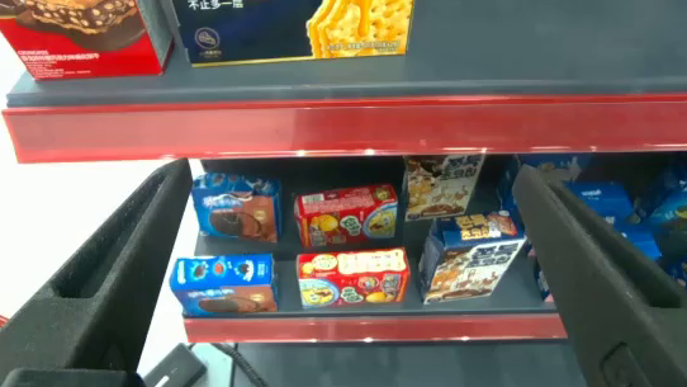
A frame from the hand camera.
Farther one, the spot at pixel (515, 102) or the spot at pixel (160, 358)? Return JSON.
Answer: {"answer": "spot at pixel (160, 358)"}
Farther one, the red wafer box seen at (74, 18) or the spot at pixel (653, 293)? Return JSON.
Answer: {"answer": "red wafer box seen at (74, 18)"}
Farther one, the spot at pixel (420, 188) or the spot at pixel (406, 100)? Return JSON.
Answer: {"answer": "spot at pixel (420, 188)"}
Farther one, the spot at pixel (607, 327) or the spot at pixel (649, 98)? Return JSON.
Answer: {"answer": "spot at pixel (649, 98)"}
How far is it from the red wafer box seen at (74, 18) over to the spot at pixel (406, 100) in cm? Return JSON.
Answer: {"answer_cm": 22}
